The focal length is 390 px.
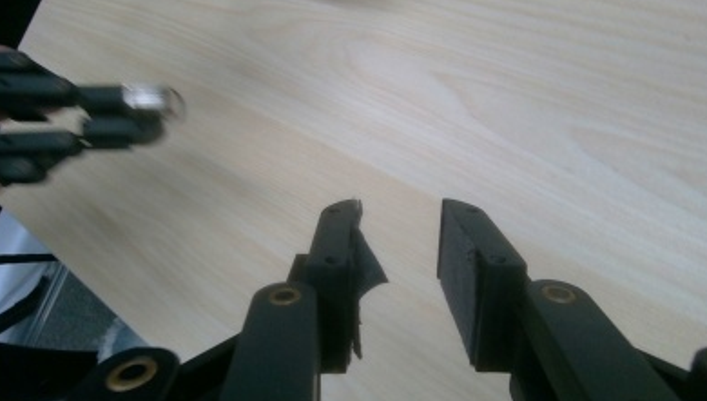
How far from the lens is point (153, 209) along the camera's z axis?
1.011 feet

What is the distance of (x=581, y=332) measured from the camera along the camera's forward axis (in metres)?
0.06

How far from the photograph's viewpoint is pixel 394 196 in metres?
0.23

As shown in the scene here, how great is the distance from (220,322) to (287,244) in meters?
0.07

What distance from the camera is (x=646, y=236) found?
183mm

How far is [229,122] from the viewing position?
0.29 m

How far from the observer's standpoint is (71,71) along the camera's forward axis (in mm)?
379

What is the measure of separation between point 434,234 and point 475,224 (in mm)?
134

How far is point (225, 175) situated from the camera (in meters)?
0.29

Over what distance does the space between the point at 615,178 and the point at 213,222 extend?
0.822 feet

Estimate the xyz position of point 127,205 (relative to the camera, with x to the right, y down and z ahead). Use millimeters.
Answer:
(-181, 4, 319)

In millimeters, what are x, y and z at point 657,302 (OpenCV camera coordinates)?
(141, 47, 178)

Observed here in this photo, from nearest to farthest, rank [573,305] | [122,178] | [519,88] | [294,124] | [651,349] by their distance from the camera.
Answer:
[573,305] < [651,349] < [519,88] < [294,124] < [122,178]

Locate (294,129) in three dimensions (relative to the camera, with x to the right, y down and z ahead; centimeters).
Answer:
(-4.0, -4.8, 26.8)

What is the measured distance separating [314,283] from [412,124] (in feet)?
0.58

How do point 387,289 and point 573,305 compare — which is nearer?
point 573,305

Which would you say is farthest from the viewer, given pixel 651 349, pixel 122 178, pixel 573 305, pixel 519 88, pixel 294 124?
pixel 122 178

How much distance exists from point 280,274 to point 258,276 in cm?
1.7

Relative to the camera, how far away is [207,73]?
1.013 ft

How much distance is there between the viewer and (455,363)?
20.7 cm

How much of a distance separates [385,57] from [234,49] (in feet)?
0.41

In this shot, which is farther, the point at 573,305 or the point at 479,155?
the point at 479,155

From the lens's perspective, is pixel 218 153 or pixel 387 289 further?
pixel 218 153
